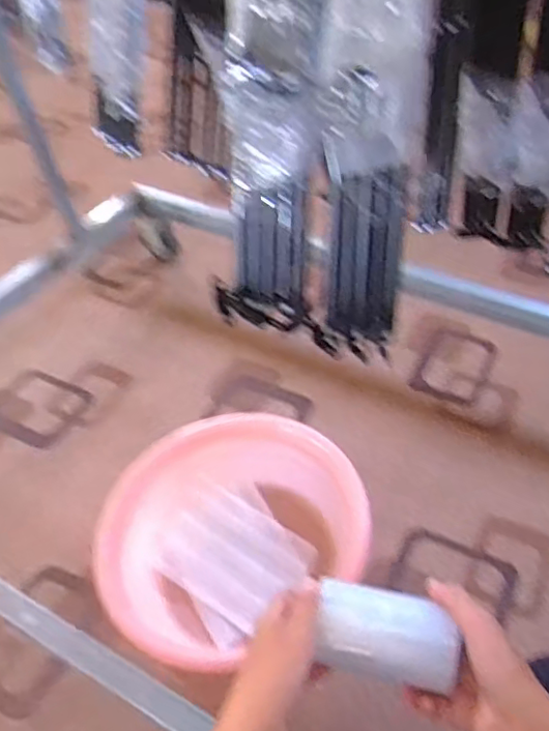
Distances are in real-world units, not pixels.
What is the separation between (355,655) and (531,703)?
119mm

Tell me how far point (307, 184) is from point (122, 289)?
3.501 ft

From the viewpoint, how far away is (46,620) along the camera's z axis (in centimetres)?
76.3

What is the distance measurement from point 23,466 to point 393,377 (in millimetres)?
677

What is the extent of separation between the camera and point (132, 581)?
0.940 m

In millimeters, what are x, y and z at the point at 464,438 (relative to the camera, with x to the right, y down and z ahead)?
(326, 123, 1041)

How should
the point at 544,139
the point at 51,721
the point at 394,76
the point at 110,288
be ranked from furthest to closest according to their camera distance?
1. the point at 110,288
2. the point at 51,721
3. the point at 544,139
4. the point at 394,76

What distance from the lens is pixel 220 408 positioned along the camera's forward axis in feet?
3.920

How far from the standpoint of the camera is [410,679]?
428mm

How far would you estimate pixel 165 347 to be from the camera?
1.301 meters

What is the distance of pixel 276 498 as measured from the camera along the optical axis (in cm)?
98.3

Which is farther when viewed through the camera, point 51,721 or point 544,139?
point 51,721

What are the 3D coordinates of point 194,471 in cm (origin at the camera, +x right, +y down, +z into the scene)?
(-11.8, 16.2, 99.8)

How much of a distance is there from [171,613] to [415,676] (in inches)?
22.40

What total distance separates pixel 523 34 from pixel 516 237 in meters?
0.338

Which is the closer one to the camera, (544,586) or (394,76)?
(394,76)

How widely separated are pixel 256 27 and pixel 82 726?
85.4 cm

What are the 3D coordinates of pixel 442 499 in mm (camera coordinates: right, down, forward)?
(274, 215, 992)

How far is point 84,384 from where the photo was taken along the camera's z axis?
128.0 centimetres

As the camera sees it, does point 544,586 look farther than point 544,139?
Yes

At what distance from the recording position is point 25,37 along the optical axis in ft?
7.594

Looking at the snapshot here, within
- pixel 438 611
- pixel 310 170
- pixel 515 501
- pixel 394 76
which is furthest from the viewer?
pixel 515 501

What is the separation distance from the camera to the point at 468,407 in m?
1.076
